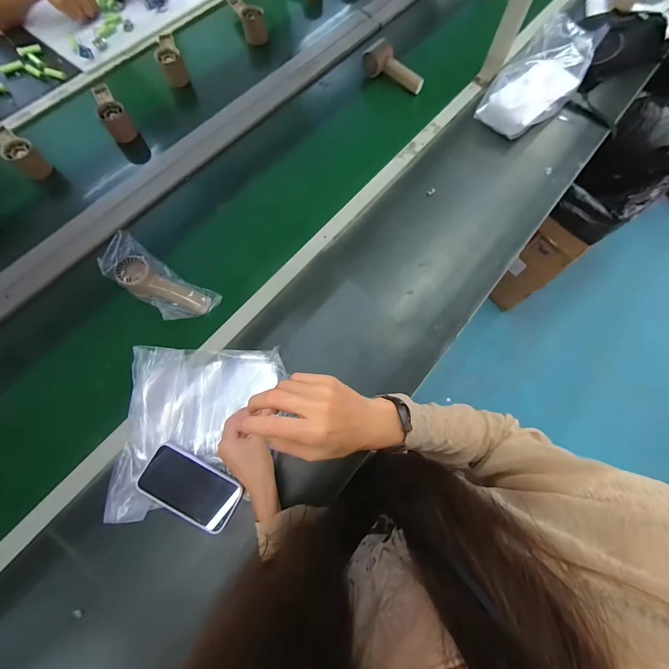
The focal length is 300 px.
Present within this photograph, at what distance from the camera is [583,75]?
69.0 centimetres

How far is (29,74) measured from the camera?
72.4 cm

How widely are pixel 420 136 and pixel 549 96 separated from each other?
0.930ft

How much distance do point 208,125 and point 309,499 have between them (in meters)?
0.822

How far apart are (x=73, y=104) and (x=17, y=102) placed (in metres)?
0.146

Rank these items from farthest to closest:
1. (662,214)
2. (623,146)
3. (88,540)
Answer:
(662,214), (623,146), (88,540)

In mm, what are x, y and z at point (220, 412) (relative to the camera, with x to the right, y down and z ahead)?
(-184, 126, 489)

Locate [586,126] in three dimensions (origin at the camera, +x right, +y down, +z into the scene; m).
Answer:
(0.620, -0.511, 0.745)

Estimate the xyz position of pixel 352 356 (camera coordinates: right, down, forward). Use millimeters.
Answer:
(33, 40, 560)

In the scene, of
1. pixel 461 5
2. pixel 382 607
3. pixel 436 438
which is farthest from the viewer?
pixel 461 5

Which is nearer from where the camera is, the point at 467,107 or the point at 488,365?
the point at 467,107

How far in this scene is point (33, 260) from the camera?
0.572 m

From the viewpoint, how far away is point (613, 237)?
61.46 inches

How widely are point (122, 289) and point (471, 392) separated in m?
1.288

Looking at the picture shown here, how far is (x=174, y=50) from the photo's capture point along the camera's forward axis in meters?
0.688

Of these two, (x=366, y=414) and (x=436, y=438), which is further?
(x=436, y=438)

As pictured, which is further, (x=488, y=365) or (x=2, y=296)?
(x=488, y=365)

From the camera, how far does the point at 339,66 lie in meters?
0.808

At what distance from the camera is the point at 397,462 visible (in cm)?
48.2

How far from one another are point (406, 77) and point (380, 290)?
21.27 inches

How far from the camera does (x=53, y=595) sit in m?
0.424

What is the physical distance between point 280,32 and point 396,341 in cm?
115.5

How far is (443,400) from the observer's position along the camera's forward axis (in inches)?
49.14
